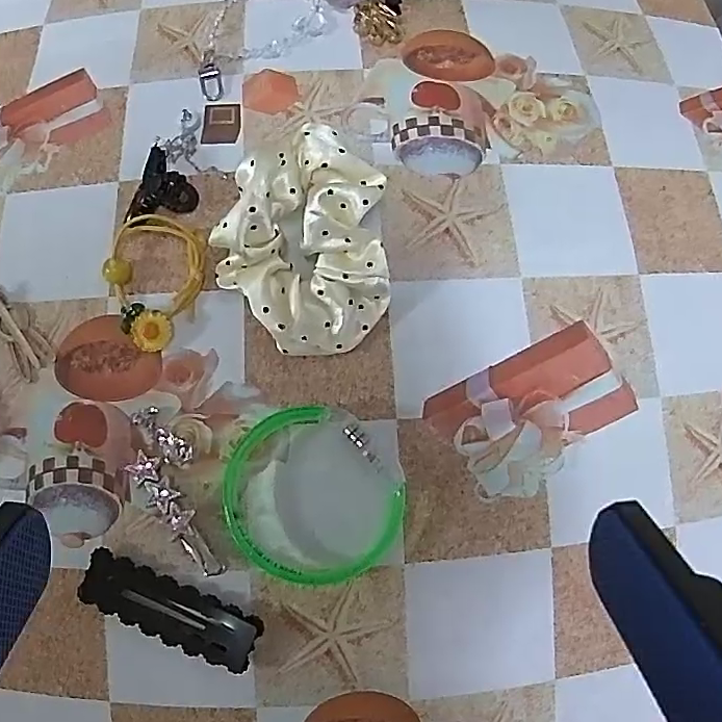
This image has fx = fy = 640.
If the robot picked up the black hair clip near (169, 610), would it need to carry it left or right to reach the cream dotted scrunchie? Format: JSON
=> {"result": "right"}
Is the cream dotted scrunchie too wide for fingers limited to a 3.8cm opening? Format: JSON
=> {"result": true}
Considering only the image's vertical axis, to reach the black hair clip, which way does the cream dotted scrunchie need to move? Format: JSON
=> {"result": "down"}
